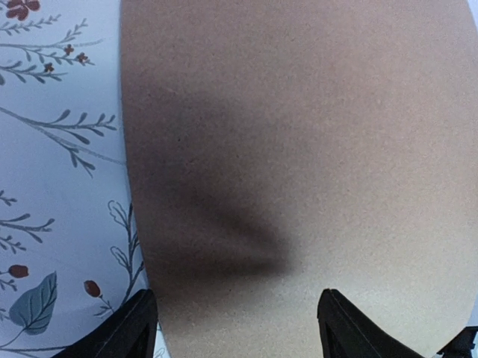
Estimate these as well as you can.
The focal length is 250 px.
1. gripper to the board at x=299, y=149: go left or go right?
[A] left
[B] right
B
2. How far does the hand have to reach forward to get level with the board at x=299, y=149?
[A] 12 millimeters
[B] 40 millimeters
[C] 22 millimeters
B
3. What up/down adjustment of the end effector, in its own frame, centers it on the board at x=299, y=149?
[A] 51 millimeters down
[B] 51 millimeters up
B
